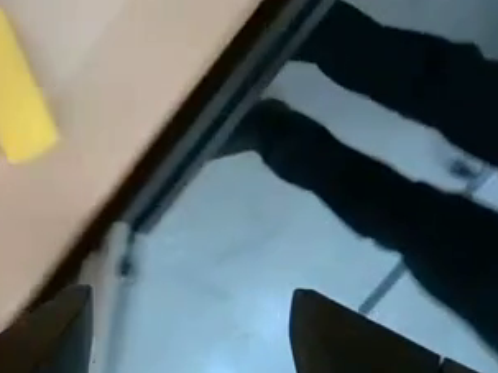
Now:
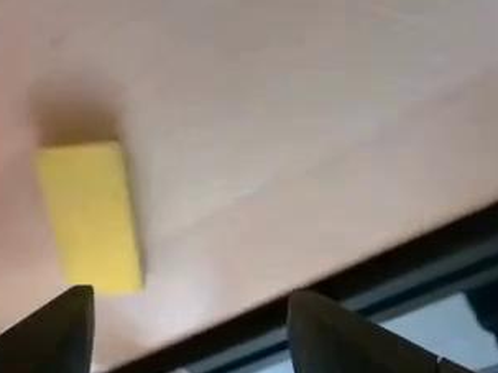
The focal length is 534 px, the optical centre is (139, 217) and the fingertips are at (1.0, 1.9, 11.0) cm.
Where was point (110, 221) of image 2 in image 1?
[18, 84]
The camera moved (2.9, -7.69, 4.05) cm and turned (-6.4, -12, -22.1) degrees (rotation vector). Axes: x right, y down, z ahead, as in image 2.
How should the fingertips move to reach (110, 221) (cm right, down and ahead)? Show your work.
In image 1: (18, 84)
Lens distortion: small
With the camera's turn undone = (18, 84) rotated by (6.4, 12, 22.1) degrees = (198, 7)
Disparity in y = 7 − 221 = -214 px
Pixels from centre = 7 − 217 = -210 px
Depth = (focal length × move down − pixels from centre × move ahead) ÷ disparity = (534 × (-7.69) − (-210) × 4.05) ÷ (-214) = (-4106.46 − (-850.5)) ÷ (-214) = -3255.96 ÷ (-214) = 15.2 cm
Right of the camera = (x − centre x) × depth ÷ focal length = (110 − 139) × 15.2 ÷ 534 = -0.8 cm
Down from the camera = (y − centre y) × depth ÷ focal length = (221 − 217) × 15.2 ÷ 534 = 0.1 cm
From the fingertips = (right, down, depth) − fingertips = (-0.8, 0.1, 15.2) − (1.0, 1.9, 11.0) = (-1.8, -1.8, 4.2) cm
Between the fingers? no
